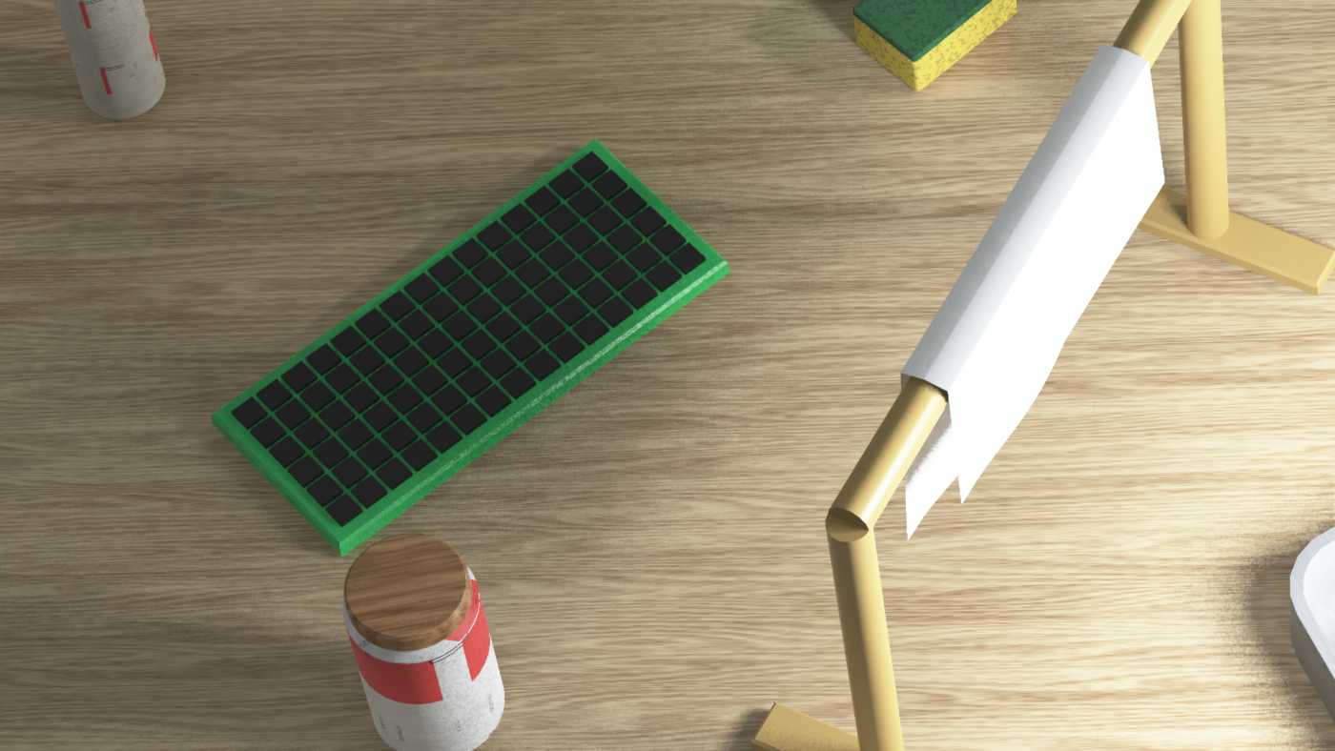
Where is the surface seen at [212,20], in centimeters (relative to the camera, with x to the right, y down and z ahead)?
(-29.1, -22.7, 360.0)

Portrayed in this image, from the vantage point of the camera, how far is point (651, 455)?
337.9 cm

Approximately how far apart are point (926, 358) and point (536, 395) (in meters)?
0.41

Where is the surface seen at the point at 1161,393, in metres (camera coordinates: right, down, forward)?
(0.295, 0.011, 3.365)

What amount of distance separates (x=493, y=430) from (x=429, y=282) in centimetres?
11.6

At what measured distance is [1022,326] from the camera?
10.173ft

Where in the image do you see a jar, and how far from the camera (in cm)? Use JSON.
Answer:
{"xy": [422, 645], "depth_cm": 317.0}

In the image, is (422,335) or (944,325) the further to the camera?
(422,335)

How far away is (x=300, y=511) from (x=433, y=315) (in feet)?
0.50

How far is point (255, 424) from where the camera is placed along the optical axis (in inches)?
134.02

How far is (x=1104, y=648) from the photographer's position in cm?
327.1

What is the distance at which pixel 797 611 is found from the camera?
10.849 ft

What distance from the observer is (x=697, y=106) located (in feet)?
11.55

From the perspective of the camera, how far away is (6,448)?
3431 millimetres

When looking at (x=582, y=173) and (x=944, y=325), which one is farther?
(x=582, y=173)

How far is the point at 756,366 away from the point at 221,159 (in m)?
0.38

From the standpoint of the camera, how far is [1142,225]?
3.43 metres

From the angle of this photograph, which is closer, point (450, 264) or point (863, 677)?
point (863, 677)
